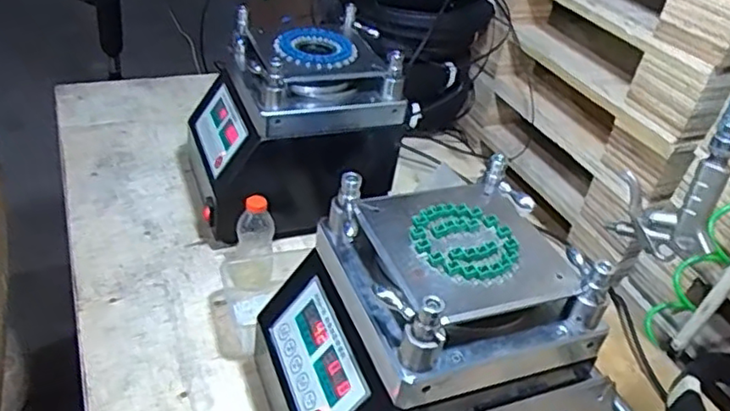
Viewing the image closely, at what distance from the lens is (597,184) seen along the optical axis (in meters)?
1.172

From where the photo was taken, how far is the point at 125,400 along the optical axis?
73.8 centimetres

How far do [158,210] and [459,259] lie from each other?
0.601 meters

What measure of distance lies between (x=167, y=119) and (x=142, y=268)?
410 millimetres

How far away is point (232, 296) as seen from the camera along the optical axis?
0.890 metres

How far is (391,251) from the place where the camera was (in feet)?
1.969

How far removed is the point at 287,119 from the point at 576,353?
0.469 metres

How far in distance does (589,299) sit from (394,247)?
183mm

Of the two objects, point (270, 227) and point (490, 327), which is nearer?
point (490, 327)

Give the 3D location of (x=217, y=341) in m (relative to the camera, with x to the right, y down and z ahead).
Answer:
(-0.190, 0.175, 0.820)

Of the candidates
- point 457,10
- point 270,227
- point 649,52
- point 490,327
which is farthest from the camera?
point 457,10

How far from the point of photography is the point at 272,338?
0.701 m

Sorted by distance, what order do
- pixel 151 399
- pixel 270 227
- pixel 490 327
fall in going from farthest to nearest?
pixel 270 227 → pixel 151 399 → pixel 490 327

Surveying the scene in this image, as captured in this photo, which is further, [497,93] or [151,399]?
[497,93]

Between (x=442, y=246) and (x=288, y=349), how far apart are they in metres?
0.203

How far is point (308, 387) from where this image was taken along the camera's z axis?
0.633m

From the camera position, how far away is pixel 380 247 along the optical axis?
61.2 centimetres

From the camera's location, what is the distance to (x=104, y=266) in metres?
0.900

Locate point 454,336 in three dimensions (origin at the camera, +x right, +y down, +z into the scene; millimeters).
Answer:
(78, 114, 560)

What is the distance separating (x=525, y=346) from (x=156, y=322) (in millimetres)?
491

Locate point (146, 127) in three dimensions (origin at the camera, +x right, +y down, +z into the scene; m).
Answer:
(-0.413, -0.147, 1.190)

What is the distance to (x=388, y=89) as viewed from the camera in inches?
35.92

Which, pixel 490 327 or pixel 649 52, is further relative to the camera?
pixel 649 52
